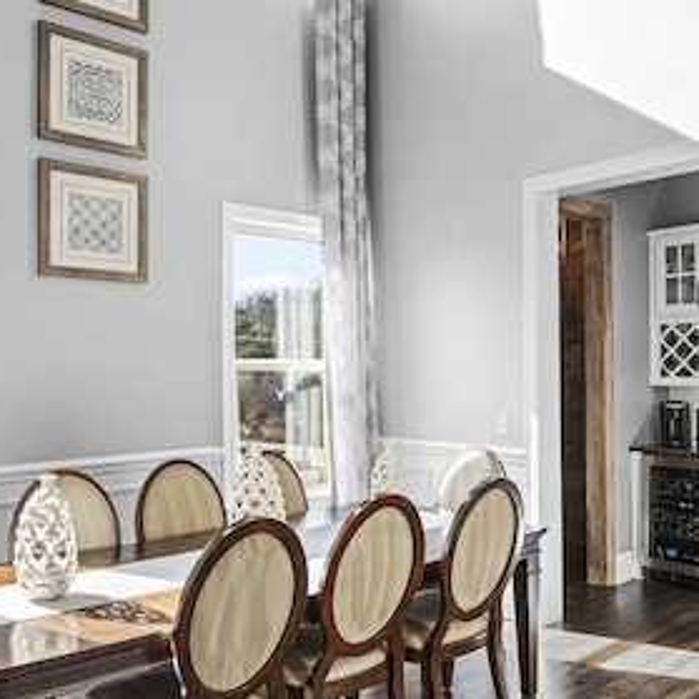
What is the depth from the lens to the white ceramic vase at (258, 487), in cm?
291.6
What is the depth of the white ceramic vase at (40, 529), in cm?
248.2
